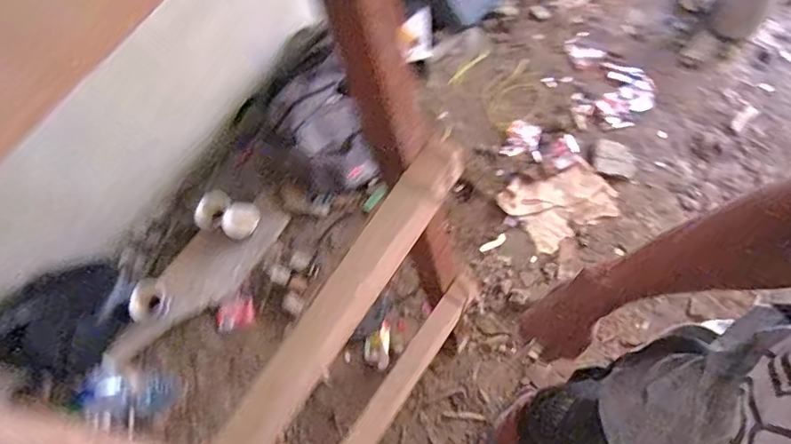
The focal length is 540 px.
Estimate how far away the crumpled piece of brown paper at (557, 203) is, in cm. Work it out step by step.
Edge pixels: (520, 224), (602, 177)
Real size ≈ 26.2 cm
Size in the image = √((602 − 520)² + (224 − 177)²) = 95 px
Distance from the camera = focal length × real size / size in the image = 540 × 26.2 / 95 = 148.9 cm
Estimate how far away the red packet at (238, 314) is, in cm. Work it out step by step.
Edge pixels: (238, 292), (238, 328)
Real size ≈ 9.2 cm
Size in the image = 328 − 292 = 36 px
Distance from the camera = focal length × real size / size in the image = 540 × 9.2 / 36 = 138.0 cm
